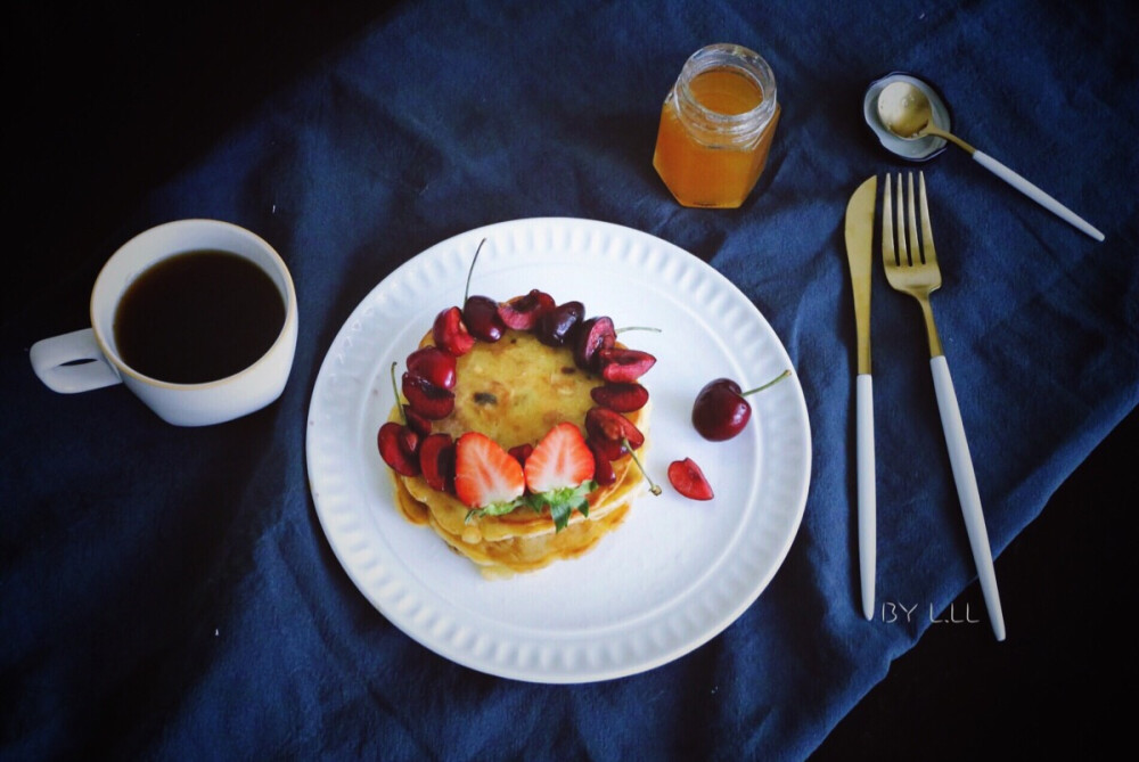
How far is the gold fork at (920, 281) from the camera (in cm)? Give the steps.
Edge pixels: (911, 171), (996, 639)
Physical span ≈ 21.5 cm
Apparent span = √((996 - 911)² + (639 - 171)²) = 476 px
Focal length ≈ 1020 px
Depth = focal length · physical span / apparent span = 1020 · 21.5 / 476 = 46.1 cm
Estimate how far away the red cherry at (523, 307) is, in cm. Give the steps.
Edge pixels: (501, 321), (554, 299)
Physical span ≈ 2.4 cm
Apparent span = √((554 - 501)² + (321 - 299)²) = 57 px
Depth = focal length · physical span / apparent span = 1020 · 2.4 / 57 = 42.9 cm
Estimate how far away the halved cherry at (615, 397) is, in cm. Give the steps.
Edge pixels: (591, 397), (649, 398)
Physical span ≈ 2.3 cm
Apparent span = √((649 - 591)² + (398 - 397)²) = 58 px
Depth = focal length · physical span / apparent span = 1020 · 2.3 / 58 = 40.4 cm
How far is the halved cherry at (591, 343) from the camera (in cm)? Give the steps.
Edge pixels: (593, 317), (593, 370)
Physical span ≈ 2.2 cm
Apparent span = 370 - 317 = 53 px
Depth = focal length · physical span / apparent span = 1020 · 2.2 / 53 = 42.3 cm
